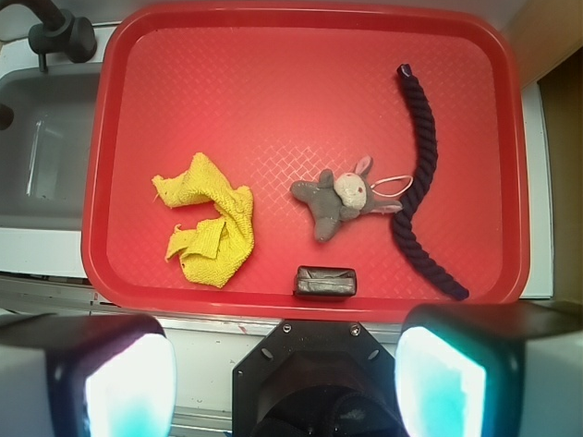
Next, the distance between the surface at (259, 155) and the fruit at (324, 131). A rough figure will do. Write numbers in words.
Not visible.
Give me the range from the camera to the black box. A rough figure will do. Write numbers in words.
Ten inches.
